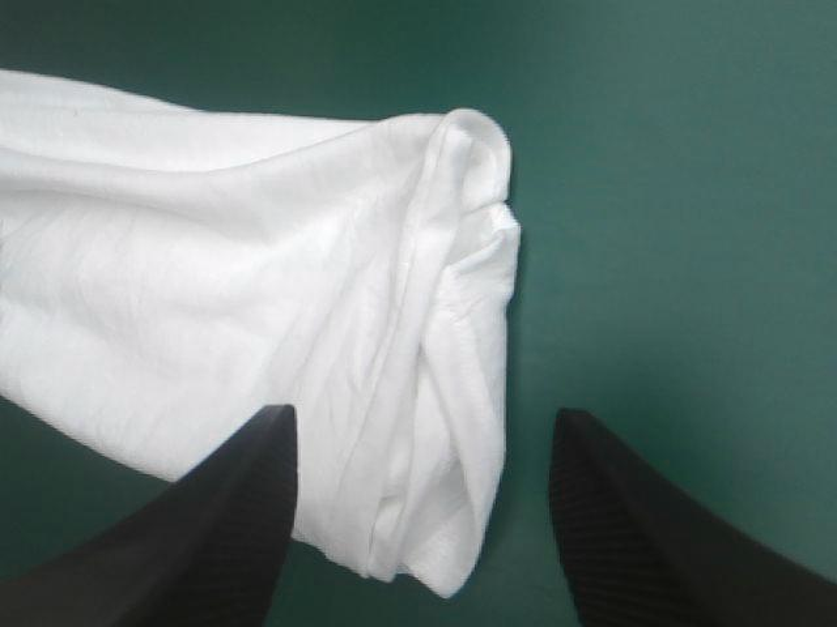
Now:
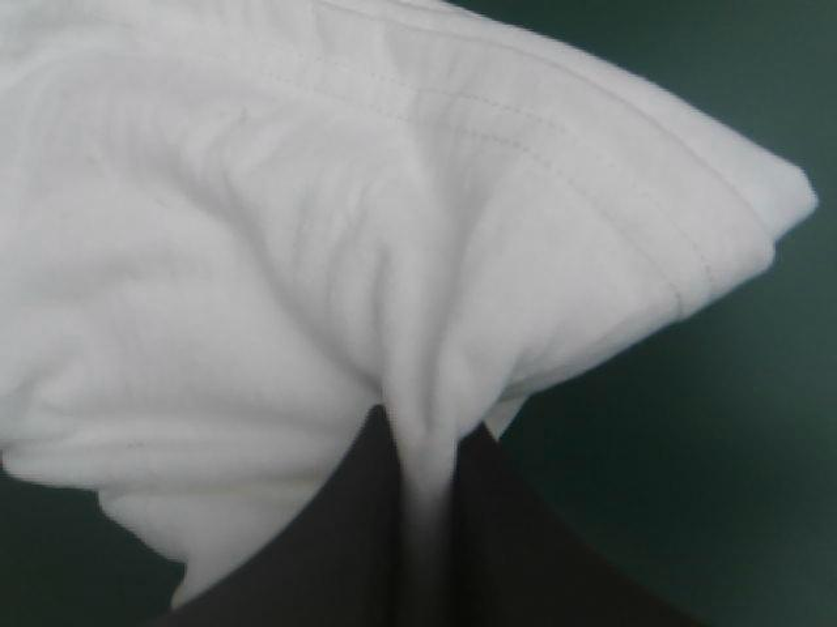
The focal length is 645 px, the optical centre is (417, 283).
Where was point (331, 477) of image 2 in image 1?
on the gripper
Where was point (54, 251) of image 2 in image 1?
out of view
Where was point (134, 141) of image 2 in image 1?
out of view
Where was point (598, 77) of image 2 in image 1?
[168, 112]
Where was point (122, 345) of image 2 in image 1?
out of view
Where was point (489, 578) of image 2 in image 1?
on the gripper
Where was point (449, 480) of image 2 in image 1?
on the gripper
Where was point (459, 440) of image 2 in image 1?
on the gripper
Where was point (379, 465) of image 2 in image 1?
on the gripper
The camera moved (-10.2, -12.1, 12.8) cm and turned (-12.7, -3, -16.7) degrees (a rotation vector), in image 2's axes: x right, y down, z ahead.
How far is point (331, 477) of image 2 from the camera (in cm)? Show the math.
In image 1: it moves with the camera, so can't triangulate
Depth ~ 9.2 cm
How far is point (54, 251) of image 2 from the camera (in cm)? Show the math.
In image 1: out of view, so can't triangulate
Depth ~ 16.6 cm
